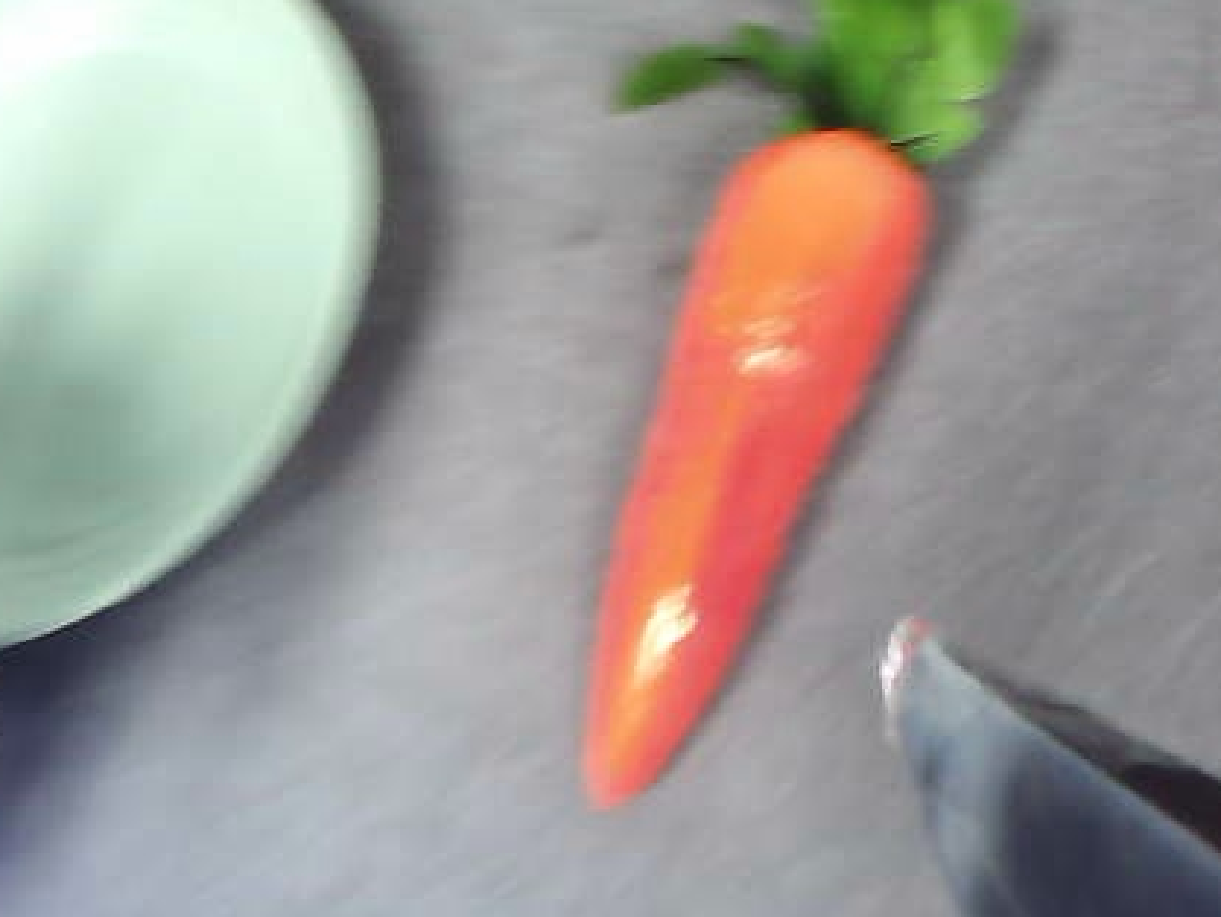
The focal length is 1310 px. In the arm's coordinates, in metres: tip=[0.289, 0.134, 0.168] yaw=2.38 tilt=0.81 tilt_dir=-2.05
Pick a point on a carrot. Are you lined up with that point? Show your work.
Carrot: at (763, 451)
Going straight down, the gripper lands at: (644, 812)
Gap right in the picture: about 0.031 m
Gap up in the picture: about 0.066 m
Picture right, in the arm's axes = (cos(yaw), sin(yaw)) = (cos(2.38), sin(2.38)) = (-0.724, 0.690)
Picture up, in the arm's axes = (-sin(yaw), cos(yaw)) = (-0.690, -0.724)
Move = gap right * picture right + gap up * picture up = 0.031 * (-0.724, 0.690) + 0.066 * (-0.690, -0.724) = (-0.068, -0.026) m
New position = tip + move = (0.289, 0.134) + (-0.068, -0.026) = (0.221, 0.108) m
Length of the move = sqrt((-0.068)^2 + (-0.026)^2) = 0.073 m
Lined up (within 0.02 m)? 0.073 >= 0.02, so no
